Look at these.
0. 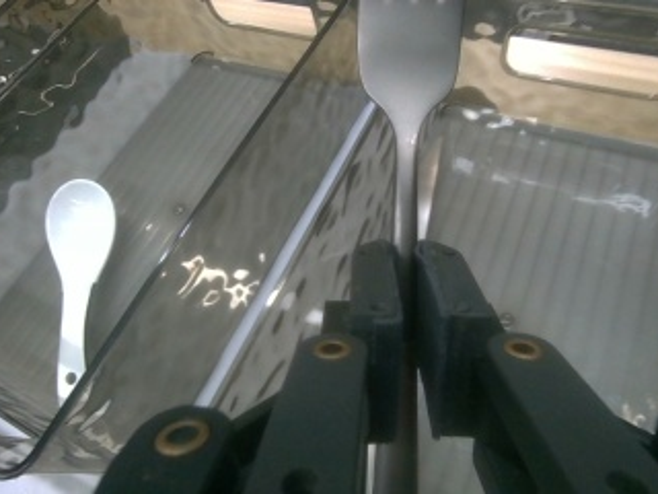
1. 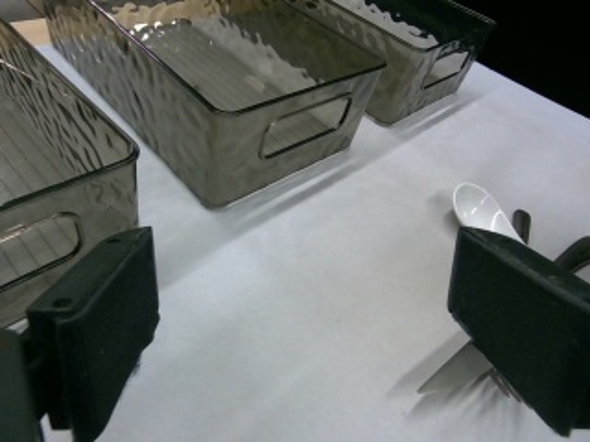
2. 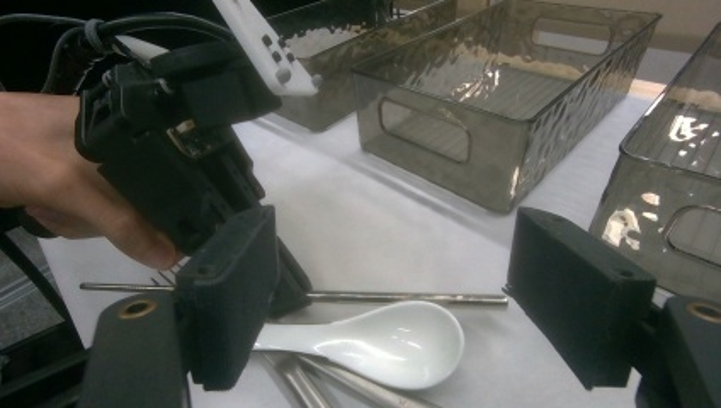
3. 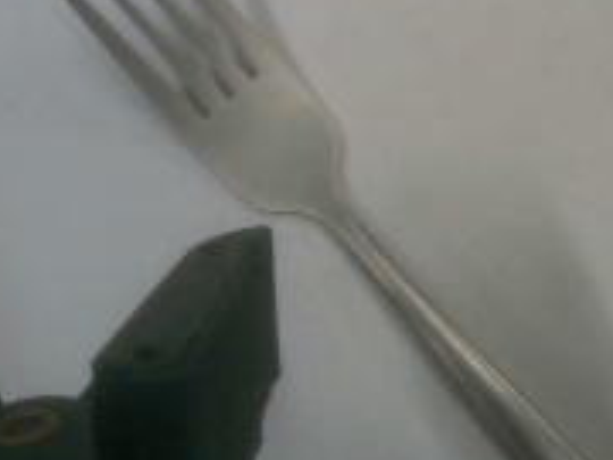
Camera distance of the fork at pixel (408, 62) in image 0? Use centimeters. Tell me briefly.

Close to 8.6 cm.

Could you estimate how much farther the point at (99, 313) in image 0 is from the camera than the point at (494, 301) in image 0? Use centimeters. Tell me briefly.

The gap is 4.1 cm.

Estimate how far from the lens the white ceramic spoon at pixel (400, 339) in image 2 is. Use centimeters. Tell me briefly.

Estimated at 19.2 cm.

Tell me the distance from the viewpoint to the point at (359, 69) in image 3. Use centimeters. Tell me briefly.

14.3 cm from the camera.

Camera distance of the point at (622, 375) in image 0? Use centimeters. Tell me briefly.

I'd estimate 18.9 cm.

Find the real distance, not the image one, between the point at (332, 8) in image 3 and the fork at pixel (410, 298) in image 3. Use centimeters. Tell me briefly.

That's roughly 5.8 cm.

